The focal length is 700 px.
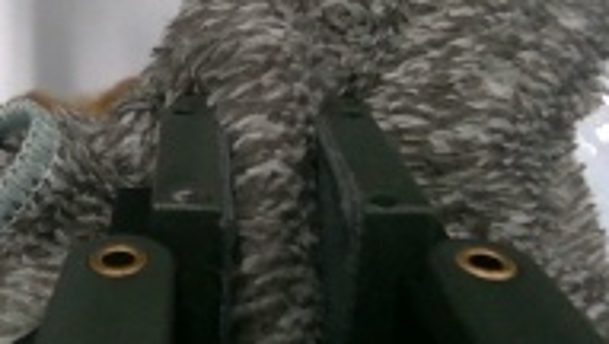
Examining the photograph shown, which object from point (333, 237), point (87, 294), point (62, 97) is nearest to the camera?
point (87, 294)

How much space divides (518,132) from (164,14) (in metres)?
0.221

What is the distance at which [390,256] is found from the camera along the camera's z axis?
0.075 metres

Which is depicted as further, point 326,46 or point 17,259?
point 326,46

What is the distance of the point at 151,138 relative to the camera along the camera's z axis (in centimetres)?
9.4

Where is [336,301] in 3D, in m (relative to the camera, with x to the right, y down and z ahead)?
(0.003, 0.014, 0.080)

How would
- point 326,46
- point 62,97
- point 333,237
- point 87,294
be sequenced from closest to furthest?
point 87,294, point 333,237, point 326,46, point 62,97

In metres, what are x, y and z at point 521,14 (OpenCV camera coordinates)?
(0.032, -0.024, 0.110)

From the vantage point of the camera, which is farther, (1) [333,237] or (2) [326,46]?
(2) [326,46]

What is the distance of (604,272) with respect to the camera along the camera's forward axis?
3.77 inches

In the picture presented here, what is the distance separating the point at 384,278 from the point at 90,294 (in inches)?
1.20

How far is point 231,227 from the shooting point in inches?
3.02

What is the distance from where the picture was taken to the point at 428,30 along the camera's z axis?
110 millimetres

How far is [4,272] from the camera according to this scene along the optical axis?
0.271 feet

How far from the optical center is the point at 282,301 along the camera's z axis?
8.3cm

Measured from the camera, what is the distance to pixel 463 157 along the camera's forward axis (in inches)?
3.92

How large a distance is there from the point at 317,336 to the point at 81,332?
0.108ft

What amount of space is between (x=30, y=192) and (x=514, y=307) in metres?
0.056

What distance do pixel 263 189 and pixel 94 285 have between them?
0.101 feet

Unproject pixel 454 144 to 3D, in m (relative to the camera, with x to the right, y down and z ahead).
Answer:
(0.020, -0.004, 0.100)

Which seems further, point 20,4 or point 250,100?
point 20,4

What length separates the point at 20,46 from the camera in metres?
0.265
